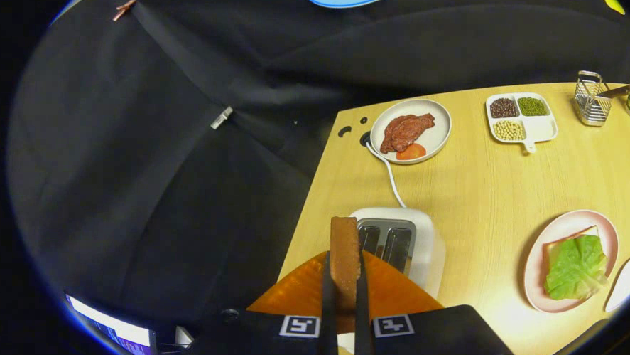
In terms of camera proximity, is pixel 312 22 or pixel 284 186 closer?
pixel 312 22

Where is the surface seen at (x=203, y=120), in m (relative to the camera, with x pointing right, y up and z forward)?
(-0.397, 0.218, 0.729)

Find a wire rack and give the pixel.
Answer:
(592,98)

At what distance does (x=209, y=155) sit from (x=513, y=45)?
3.230 feet

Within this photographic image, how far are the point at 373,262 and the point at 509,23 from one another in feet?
2.039

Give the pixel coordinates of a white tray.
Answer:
(629, 279)

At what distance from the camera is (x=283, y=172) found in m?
0.952

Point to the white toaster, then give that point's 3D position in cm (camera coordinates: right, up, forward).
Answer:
(423, 247), at (11.4, -8.9, 22.1)

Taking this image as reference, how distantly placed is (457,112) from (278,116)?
2.047ft

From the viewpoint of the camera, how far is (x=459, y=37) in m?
0.374

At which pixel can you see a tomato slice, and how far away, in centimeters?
(411,152), 48.7 centimeters

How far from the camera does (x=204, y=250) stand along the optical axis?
2.282 feet

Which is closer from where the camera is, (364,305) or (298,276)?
(364,305)

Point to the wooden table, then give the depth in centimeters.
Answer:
(498, 183), 33.7 centimeters

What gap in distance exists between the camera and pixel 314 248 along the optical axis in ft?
1.700

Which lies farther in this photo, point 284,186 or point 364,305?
point 284,186

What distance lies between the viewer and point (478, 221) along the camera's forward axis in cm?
33.0

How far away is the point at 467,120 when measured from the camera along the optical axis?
448 mm

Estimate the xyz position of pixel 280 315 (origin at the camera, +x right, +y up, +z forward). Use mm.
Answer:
(-15, -59, 73)

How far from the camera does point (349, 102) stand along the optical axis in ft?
2.413

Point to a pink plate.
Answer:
(537,269)

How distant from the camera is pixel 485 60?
15.67 inches

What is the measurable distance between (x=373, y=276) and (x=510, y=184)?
0.389 m
